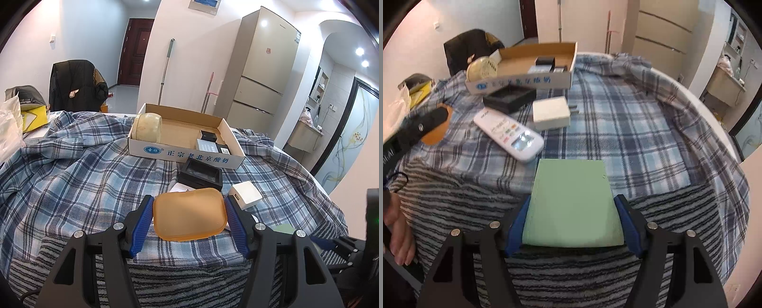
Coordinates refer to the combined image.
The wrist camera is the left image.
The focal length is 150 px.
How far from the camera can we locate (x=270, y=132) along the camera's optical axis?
1.654 m

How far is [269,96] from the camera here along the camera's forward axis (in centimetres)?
116.9

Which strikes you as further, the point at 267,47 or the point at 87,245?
the point at 267,47

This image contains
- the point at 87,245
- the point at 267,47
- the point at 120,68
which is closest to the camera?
the point at 87,245

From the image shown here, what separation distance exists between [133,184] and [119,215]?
0.208 ft

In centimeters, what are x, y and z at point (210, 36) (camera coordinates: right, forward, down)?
(23.1, 116.1, -136.1)

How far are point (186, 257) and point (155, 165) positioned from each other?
0.550 ft

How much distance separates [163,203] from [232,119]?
1361mm

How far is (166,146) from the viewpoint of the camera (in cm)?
25.5

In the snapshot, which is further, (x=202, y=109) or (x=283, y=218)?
(x=202, y=109)

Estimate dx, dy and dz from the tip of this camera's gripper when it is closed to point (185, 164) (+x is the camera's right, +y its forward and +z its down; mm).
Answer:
(-6, 120, -27)

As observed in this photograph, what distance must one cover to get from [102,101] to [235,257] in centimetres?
152.3

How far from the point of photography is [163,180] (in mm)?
239

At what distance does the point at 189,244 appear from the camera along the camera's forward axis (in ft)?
0.530

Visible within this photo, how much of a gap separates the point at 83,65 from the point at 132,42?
314.8 cm

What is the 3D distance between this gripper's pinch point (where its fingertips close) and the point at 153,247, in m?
0.081

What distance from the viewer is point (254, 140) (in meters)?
0.451

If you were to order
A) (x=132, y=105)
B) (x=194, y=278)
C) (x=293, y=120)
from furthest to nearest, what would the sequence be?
(x=132, y=105) > (x=293, y=120) > (x=194, y=278)

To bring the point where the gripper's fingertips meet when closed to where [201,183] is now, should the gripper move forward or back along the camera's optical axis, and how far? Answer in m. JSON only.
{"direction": "forward", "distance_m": 0.084}

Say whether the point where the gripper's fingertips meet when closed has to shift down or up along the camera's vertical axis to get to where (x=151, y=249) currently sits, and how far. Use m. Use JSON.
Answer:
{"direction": "down", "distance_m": 0.070}

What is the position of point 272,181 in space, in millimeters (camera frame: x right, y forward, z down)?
(206, 316, 53)

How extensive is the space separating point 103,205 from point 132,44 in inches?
174.87

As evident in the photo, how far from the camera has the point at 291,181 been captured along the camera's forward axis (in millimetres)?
333

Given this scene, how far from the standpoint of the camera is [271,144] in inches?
17.10

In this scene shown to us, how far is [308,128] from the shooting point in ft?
4.797

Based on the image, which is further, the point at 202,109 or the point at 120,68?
the point at 120,68

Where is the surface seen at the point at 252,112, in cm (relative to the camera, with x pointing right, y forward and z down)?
(61.9, 128.0, -46.4)
